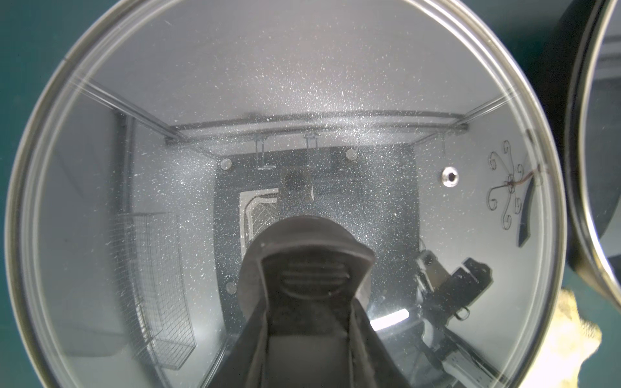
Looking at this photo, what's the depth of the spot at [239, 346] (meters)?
0.069
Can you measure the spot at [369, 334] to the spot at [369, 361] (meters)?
0.010
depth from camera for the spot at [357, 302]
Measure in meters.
0.088
